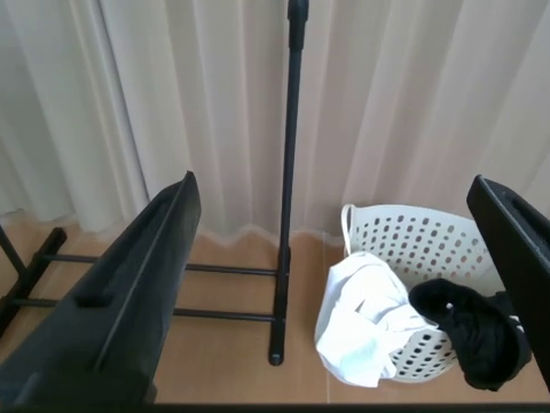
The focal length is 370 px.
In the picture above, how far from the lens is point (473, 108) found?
979 mm

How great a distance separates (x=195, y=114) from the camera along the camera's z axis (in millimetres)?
1045

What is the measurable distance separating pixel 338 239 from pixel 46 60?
3.289 feet

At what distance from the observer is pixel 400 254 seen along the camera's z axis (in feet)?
3.683

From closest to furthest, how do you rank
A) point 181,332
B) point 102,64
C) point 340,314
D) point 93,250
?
point 340,314 < point 102,64 < point 181,332 < point 93,250

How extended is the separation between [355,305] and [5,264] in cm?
112.0

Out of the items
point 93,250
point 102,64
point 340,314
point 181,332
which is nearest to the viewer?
point 340,314

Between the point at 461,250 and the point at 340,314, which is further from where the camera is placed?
the point at 461,250

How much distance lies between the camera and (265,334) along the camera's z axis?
3.548 feet

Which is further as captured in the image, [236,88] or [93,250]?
[93,250]

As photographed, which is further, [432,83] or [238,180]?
[238,180]

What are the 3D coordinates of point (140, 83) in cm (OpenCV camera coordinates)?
(-33.7, -31.1, 97.1)

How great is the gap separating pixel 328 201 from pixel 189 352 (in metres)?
0.627

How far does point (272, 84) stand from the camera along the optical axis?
967 mm

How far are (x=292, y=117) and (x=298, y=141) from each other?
354 millimetres

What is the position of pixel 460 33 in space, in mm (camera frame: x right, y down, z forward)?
(435, -407, 839)

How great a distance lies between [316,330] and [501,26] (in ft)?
2.729

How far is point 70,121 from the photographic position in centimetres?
106.3

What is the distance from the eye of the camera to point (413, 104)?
993 millimetres

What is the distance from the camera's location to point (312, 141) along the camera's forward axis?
1.119 meters

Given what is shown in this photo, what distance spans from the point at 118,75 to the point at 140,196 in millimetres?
393

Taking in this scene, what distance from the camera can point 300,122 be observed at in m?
1.037

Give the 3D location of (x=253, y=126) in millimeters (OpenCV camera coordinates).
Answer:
(-59, -232, 1099)
